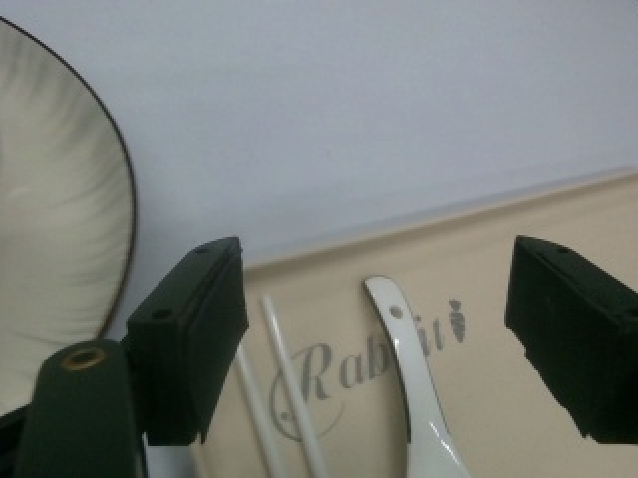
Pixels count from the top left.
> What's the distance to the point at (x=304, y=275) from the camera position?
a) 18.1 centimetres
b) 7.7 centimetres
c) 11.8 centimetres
a
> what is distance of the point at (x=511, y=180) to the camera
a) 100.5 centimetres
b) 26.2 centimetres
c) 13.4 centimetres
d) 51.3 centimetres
b
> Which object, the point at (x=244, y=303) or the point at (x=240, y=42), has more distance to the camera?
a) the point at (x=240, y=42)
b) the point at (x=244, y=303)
a
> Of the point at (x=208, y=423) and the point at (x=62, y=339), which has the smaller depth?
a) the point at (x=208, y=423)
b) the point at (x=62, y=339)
a
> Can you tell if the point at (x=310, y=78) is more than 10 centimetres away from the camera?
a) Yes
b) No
a
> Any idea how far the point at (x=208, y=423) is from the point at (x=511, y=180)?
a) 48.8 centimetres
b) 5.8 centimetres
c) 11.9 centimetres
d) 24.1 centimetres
d
